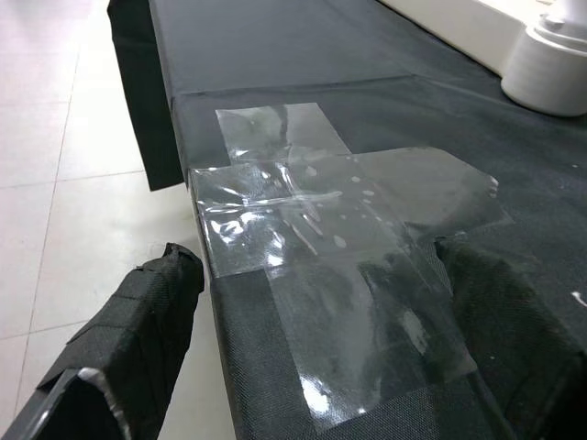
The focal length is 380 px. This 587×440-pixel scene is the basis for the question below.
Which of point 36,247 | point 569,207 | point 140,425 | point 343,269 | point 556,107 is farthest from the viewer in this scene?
point 36,247

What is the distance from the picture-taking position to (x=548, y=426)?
6.3 cm

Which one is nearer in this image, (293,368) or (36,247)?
(293,368)

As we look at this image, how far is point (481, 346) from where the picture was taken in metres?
0.082

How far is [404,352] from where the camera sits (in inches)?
4.57

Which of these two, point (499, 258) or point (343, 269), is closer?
point (499, 258)

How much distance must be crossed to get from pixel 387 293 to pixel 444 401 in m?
0.038

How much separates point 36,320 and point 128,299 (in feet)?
2.815

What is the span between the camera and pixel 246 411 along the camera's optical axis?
0.340 ft

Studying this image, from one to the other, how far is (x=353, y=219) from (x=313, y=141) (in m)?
0.060

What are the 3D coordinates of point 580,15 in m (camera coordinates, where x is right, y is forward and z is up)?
(0.165, 0.209, 0.121)

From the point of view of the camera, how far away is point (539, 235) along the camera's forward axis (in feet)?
0.518

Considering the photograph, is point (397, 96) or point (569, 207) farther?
point (397, 96)

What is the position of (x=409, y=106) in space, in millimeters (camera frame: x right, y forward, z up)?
(73, 229, 74)

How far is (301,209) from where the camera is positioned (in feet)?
0.517

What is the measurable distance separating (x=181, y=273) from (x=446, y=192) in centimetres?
13.3

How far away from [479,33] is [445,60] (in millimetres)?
29

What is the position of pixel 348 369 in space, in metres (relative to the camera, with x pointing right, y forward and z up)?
(0.017, 0.111, -0.044)

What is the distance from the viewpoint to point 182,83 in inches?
9.07

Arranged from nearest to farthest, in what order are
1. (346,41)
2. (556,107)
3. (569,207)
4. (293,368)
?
(293,368)
(569,207)
(556,107)
(346,41)

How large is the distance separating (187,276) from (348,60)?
23.2cm

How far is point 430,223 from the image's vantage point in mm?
156

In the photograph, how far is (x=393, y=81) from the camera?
0.254 metres
